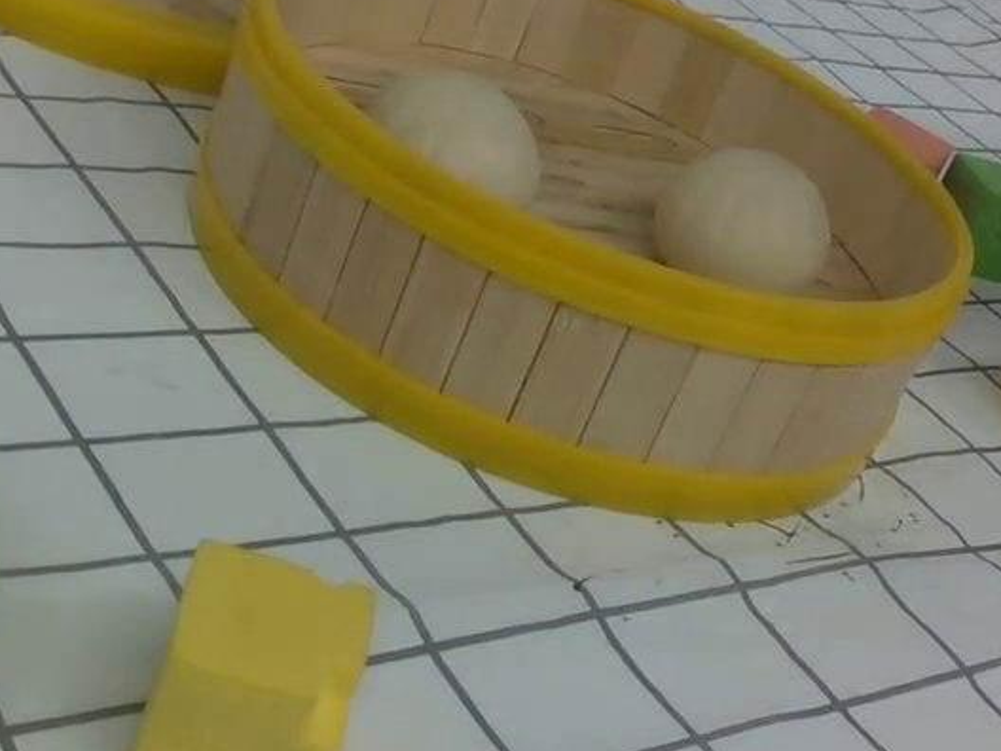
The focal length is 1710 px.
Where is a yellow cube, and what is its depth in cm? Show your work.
Location: (237, 748)
Opposite edges: (163, 667), (345, 725)
Span in the image = sqrt((345 - 163)**2 + (725 - 667)**2) = 191 px
Actual span ~ 3.3 cm
Distance = focal length * actual span / span in the image = 1710 * 3.3 / 191 = 29.5 cm
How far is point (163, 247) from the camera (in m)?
0.459
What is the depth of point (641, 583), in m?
0.413
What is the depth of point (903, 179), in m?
0.532
